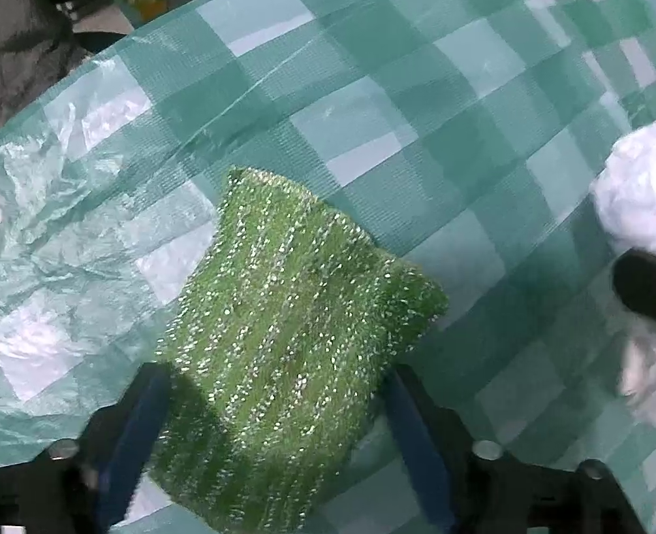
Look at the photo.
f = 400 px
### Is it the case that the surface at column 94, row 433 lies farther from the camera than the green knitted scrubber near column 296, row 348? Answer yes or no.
no

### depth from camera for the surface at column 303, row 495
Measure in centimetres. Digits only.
10.8

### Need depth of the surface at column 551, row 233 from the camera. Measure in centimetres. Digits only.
14.6

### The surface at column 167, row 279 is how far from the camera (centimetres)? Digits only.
12.2

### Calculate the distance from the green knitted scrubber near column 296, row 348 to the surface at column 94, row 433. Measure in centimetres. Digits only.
5.9

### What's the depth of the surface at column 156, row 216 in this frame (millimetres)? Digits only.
122

